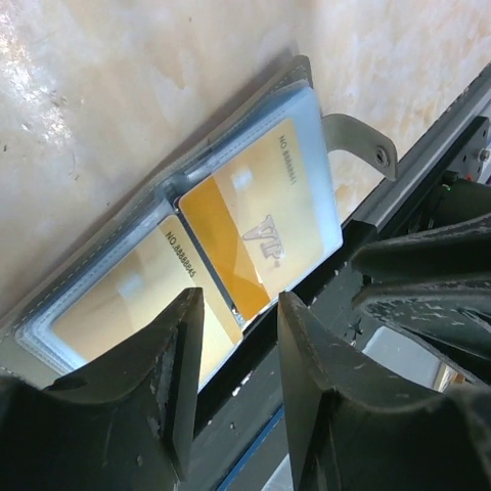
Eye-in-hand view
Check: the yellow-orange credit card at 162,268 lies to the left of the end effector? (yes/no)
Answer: Yes.
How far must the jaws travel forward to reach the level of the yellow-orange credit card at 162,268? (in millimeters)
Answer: Approximately 13 millimeters.
